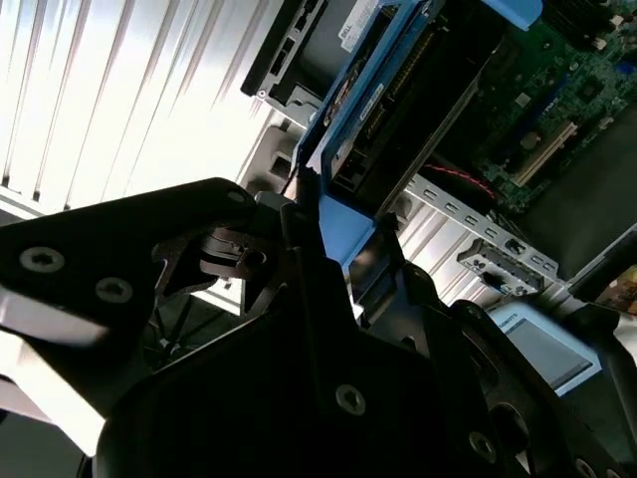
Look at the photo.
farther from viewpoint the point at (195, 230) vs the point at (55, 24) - The point at (55, 24)
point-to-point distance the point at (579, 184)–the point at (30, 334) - 0.503 m
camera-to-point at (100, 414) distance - 0.058 m
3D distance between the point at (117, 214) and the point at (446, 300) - 0.564 m
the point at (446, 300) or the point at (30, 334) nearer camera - The point at (30, 334)
